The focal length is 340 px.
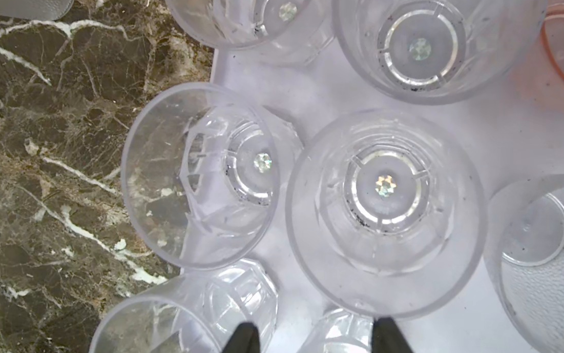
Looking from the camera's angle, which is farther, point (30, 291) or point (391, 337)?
point (30, 291)

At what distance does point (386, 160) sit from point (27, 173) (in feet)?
1.027

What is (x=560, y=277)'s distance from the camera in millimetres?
193

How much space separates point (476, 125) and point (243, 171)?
162mm

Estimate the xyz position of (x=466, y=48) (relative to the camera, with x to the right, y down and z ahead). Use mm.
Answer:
(117, -76, 201)

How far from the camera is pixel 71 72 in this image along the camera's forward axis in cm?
30.7

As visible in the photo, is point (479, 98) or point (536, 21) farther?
point (479, 98)

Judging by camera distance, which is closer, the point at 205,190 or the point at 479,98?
the point at 479,98

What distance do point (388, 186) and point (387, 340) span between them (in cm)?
15.2

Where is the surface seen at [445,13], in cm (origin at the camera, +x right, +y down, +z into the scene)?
(10.5, -9.7, 20.3)

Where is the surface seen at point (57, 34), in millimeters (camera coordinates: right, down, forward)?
(-192, -116, 309)

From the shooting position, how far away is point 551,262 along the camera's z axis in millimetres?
198

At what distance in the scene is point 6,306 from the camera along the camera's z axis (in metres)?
0.352

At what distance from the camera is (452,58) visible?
0.672 ft

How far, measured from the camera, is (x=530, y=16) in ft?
0.406

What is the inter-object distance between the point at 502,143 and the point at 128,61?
285mm

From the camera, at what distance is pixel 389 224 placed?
0.229m

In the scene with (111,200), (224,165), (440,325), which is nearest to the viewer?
(440,325)

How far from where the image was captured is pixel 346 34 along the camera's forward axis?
0.144 metres

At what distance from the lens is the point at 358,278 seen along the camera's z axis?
0.568ft

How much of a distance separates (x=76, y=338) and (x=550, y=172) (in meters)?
0.386

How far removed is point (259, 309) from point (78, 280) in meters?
0.168

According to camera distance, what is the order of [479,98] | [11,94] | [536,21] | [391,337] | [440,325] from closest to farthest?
1. [391,337]
2. [536,21]
3. [479,98]
4. [440,325]
5. [11,94]
